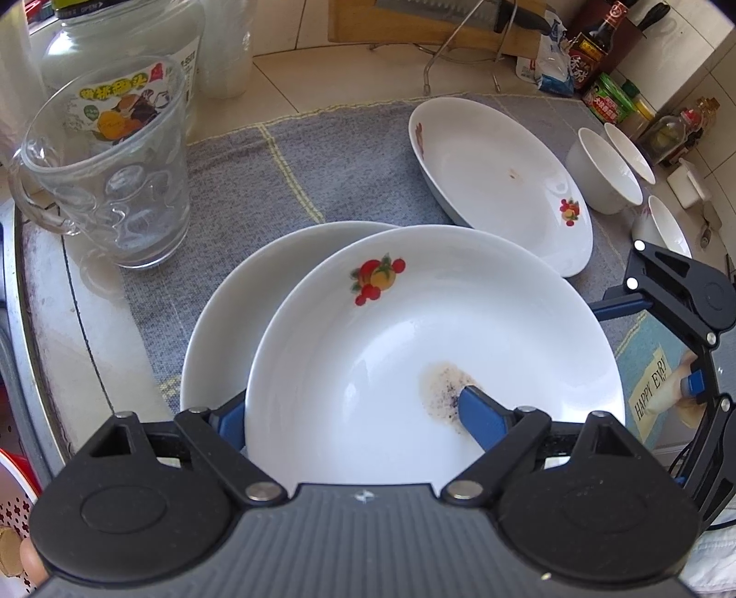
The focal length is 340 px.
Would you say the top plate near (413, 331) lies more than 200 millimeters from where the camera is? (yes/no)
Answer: No.
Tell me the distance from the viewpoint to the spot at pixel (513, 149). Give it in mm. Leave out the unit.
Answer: 283
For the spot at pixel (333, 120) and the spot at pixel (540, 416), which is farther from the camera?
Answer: spot at pixel (333, 120)
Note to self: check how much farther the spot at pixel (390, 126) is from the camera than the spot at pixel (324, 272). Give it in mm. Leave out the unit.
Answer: 111
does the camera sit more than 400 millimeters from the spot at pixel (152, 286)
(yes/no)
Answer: No.
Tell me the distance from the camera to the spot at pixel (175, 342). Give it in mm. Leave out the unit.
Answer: 157
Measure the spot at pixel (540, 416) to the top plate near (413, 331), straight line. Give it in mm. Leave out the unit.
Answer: 78
